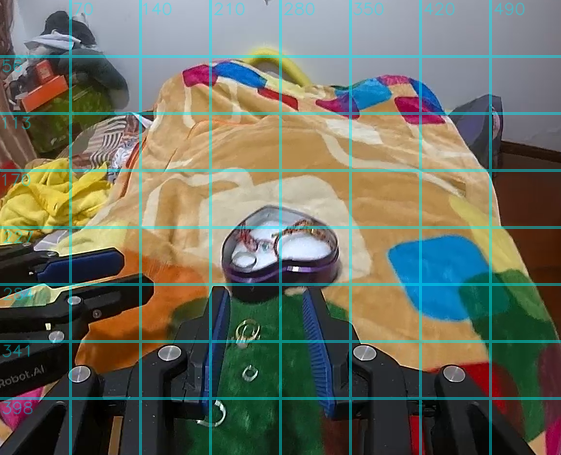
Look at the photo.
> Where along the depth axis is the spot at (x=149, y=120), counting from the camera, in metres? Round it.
0.98
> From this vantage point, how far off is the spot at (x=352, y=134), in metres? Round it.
0.61
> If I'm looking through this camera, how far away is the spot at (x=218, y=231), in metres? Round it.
0.33
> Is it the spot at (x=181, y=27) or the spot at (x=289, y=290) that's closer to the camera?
spot at (x=289, y=290)
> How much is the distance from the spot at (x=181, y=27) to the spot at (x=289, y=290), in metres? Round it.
1.58
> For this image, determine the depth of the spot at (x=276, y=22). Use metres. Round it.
1.20
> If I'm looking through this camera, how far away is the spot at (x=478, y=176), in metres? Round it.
0.48
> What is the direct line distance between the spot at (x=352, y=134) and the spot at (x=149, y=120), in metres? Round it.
0.76
